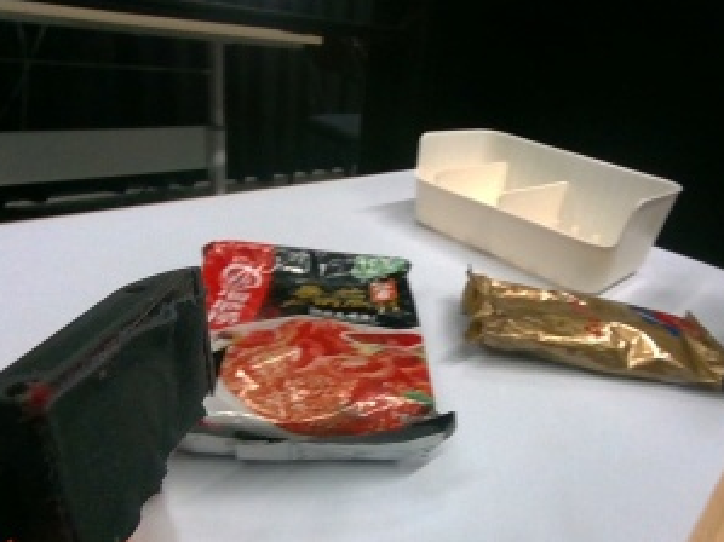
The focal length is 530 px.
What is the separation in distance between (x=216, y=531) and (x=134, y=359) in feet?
0.582

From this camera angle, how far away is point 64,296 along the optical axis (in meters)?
0.367

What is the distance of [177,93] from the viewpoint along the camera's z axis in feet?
6.772

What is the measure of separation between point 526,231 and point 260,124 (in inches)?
88.80

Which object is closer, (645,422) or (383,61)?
(645,422)

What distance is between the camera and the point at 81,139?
1.689 meters

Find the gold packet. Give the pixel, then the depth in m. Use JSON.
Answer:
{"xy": [592, 330], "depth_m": 0.335}

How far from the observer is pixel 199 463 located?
0.248 metres

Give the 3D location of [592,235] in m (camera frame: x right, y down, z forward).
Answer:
(0.244, -0.037, 0.534)

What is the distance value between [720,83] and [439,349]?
0.984 meters

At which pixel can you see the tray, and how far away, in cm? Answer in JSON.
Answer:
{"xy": [541, 204], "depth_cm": 52.2}

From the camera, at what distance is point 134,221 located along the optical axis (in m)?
0.492

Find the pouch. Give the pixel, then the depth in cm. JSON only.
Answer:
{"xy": [323, 354], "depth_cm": 26.2}

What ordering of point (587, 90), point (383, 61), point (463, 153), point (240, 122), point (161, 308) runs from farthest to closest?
point (240, 122) > point (383, 61) > point (587, 90) > point (463, 153) > point (161, 308)

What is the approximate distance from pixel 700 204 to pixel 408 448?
0.920 m

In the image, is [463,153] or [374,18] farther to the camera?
[374,18]

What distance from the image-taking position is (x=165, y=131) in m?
1.835

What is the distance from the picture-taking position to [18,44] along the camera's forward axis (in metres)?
1.731

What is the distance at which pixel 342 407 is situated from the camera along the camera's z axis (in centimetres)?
23.6

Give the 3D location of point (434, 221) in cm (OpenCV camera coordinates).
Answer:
(7.6, -5.1, 53.4)
